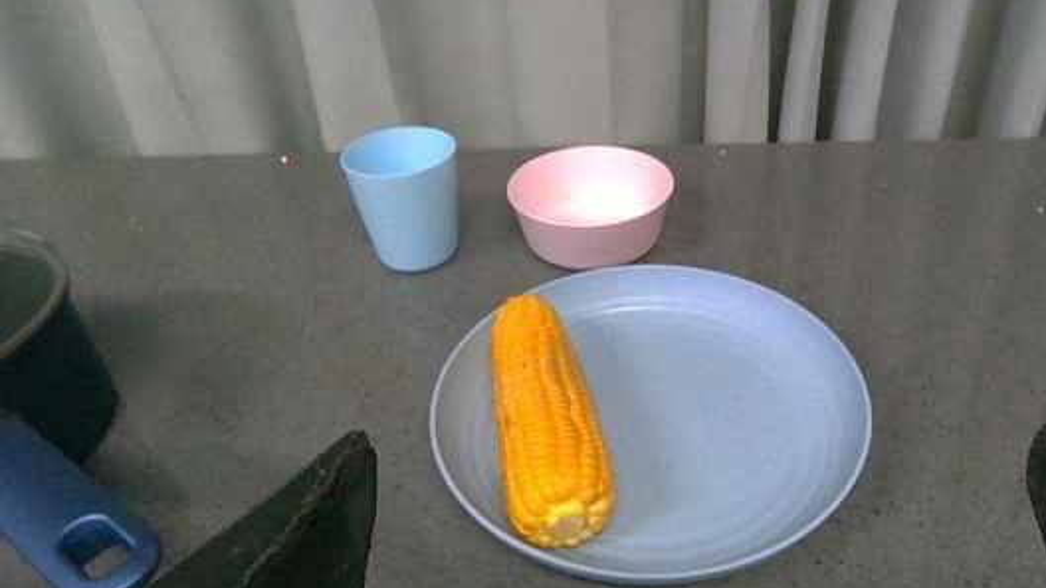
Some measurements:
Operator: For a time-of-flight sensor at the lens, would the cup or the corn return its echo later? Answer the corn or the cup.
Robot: the cup
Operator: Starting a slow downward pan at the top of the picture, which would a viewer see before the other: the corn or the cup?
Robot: the cup
